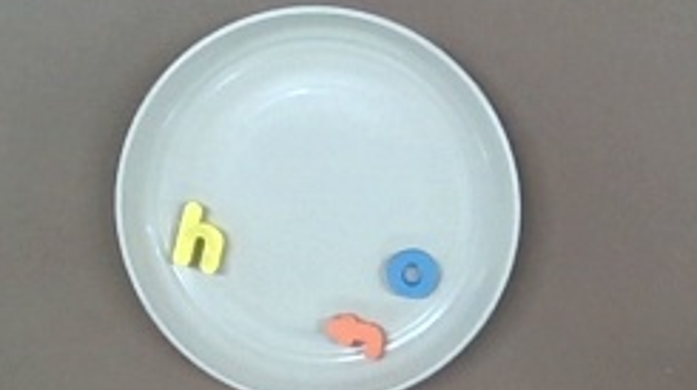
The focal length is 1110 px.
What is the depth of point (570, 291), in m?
0.568
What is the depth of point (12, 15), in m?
0.552
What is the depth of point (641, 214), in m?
0.559
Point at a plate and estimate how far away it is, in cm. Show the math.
Position in the image: (314, 177)
Opposite edges: (118, 206), (519, 206)
Size in pixels = 519 - 118 = 401 px
Real size: about 19.8 cm
Depth = focal length * real size / size in pixels = 1110 * 19.8 / 401 = 54.8 cm
